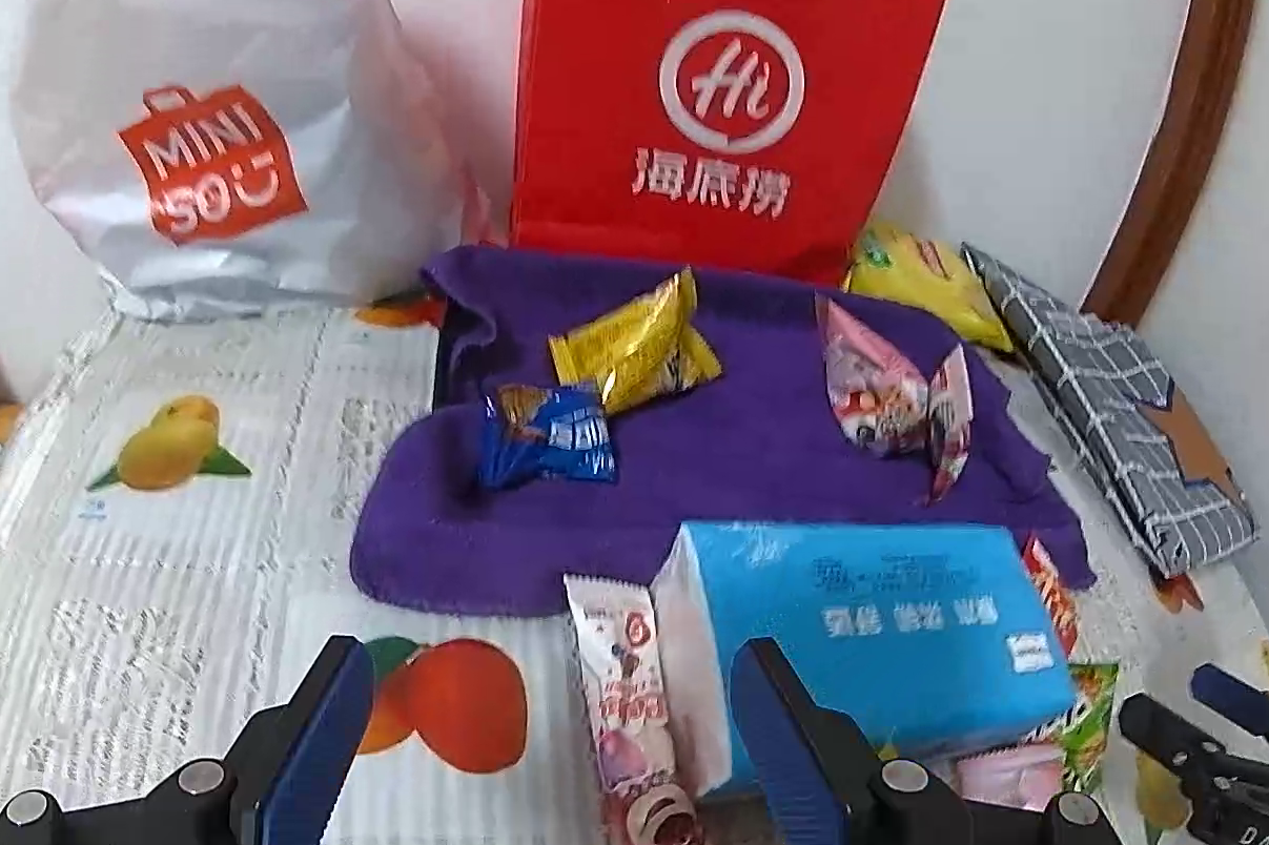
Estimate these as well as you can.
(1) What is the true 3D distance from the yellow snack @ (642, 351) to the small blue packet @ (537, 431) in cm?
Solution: About 6.8 cm.
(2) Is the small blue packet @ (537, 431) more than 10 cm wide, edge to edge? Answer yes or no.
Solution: No.
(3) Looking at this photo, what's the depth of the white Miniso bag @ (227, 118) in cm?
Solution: About 24.6 cm.
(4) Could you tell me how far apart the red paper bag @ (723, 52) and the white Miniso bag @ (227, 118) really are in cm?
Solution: About 25.6 cm.
